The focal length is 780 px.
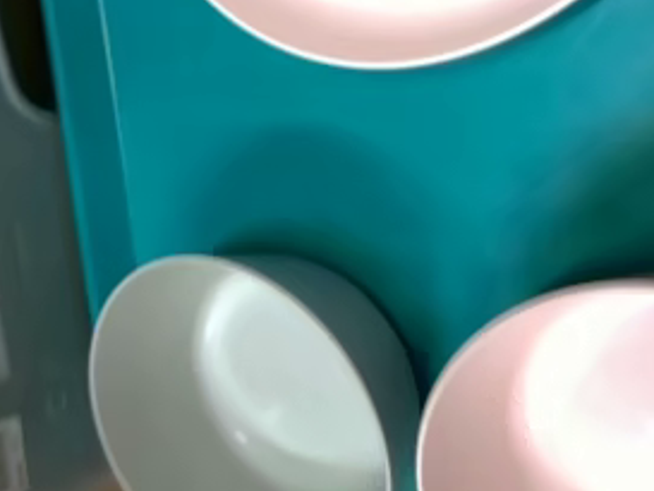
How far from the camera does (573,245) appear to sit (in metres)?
0.226

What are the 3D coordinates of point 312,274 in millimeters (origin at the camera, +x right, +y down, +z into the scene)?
(-5, 9, 255)

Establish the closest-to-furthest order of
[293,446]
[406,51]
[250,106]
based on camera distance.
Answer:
[406,51]
[250,106]
[293,446]

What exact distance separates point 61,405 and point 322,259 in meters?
0.134

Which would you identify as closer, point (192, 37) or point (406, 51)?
point (406, 51)

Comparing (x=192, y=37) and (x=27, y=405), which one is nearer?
(x=192, y=37)

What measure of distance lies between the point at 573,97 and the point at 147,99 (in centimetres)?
15.9

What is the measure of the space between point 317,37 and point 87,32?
107 millimetres

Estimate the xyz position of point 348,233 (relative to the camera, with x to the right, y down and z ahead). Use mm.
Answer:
(7, -4, 265)

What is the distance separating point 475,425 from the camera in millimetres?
219

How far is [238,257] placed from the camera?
0.864 ft

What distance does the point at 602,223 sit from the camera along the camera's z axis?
22.0 cm

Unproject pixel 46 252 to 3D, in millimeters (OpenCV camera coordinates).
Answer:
(-111, 3, 307)

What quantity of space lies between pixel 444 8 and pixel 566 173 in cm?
5.8

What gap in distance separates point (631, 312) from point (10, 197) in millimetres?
221

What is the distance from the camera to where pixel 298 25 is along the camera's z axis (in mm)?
239

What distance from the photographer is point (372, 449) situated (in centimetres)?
27.5

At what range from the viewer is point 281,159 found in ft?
0.890

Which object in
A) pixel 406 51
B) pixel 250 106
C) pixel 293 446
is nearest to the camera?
pixel 406 51

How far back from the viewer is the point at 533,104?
0.221 meters

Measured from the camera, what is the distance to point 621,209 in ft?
0.708

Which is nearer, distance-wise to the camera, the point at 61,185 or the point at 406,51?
the point at 406,51

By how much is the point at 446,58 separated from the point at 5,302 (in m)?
0.191
